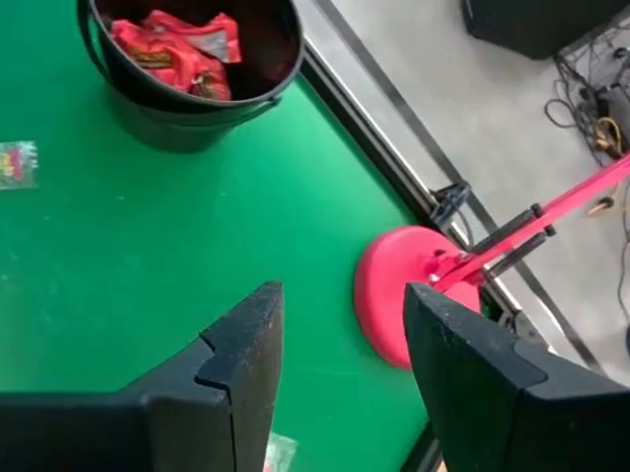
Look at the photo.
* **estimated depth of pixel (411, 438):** 41 centimeters
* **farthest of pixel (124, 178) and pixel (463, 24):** Pixel (463, 24)
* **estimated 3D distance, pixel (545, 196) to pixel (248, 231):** 210 centimeters
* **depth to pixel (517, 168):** 205 centimeters
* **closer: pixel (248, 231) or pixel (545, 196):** Pixel (248, 231)
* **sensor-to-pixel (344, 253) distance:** 43 centimeters
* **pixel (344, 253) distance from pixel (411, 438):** 19 centimeters
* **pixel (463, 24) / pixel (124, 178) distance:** 227 centimeters
